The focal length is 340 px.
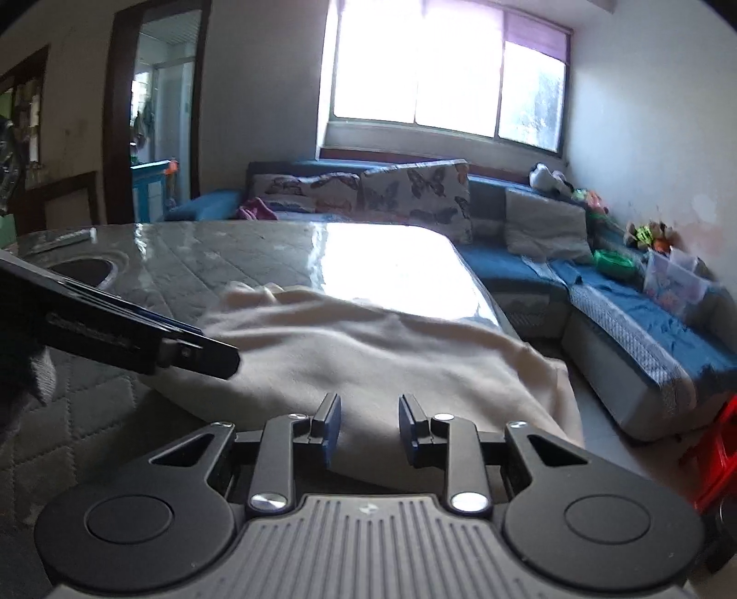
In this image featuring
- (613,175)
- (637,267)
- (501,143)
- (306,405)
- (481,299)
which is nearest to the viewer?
(306,405)

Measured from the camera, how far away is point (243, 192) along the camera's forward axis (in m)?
1.792

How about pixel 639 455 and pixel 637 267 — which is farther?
pixel 637 267

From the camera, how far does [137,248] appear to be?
471mm

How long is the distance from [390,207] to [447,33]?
183.6 centimetres

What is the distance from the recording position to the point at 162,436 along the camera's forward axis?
0.170 m

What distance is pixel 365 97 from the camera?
236.2 cm

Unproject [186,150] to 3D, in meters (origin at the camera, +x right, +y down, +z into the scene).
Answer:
(-2.308, -2.121, 3.505)

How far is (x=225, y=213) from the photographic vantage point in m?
1.566

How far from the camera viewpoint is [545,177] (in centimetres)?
193.1

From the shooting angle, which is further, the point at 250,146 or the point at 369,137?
the point at 369,137

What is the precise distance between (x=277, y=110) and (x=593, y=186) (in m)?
2.373

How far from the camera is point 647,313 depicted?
1.181 meters

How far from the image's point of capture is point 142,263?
0.414 m

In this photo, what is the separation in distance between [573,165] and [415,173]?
5.563 feet

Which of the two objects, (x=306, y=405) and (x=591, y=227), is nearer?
(x=306, y=405)

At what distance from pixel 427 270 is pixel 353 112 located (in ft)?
8.386

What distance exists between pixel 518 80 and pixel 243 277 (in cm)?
309.5

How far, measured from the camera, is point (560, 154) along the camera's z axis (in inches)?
97.73

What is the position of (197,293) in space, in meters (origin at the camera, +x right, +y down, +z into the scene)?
(-0.186, -0.027, 0.339)

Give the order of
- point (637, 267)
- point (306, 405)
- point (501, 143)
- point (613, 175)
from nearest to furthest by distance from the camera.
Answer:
1. point (306, 405)
2. point (637, 267)
3. point (613, 175)
4. point (501, 143)

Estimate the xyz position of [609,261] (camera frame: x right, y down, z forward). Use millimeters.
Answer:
(1338, -315, 1539)

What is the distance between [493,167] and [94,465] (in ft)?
9.713
